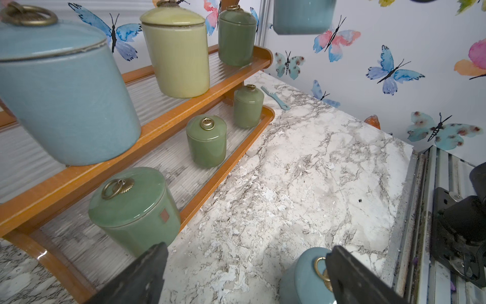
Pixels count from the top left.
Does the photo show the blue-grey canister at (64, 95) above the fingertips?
yes

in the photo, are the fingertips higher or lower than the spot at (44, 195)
lower

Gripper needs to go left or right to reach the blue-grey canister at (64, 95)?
left

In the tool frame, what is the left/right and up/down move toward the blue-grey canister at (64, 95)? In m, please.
left 0.123 and up 0.069

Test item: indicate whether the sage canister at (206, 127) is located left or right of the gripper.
left

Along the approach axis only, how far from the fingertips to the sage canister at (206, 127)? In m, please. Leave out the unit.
0.225

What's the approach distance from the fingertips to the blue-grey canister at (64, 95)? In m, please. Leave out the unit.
0.058

